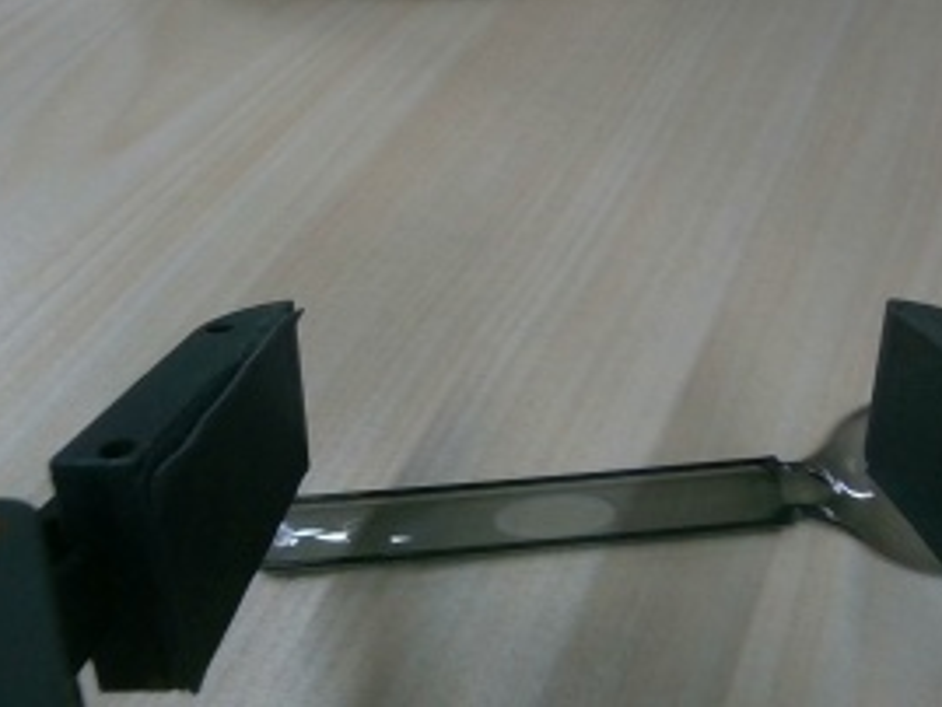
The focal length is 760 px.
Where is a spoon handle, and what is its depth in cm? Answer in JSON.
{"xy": [365, 526], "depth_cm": 12.3}
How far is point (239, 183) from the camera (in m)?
0.165
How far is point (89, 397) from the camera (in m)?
0.137
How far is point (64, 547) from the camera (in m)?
0.062
